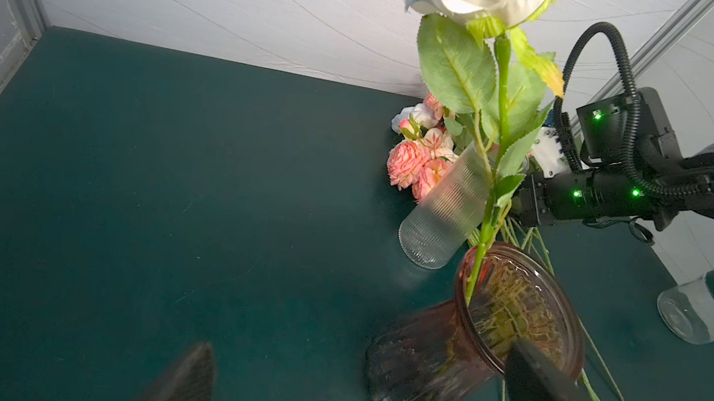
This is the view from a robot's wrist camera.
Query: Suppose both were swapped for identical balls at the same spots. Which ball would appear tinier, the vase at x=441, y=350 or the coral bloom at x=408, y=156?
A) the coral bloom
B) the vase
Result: A) the coral bloom
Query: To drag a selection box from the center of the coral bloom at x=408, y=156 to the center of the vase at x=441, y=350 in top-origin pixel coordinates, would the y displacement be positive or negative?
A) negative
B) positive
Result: B) positive
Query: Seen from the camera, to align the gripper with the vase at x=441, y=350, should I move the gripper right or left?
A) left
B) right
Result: B) right
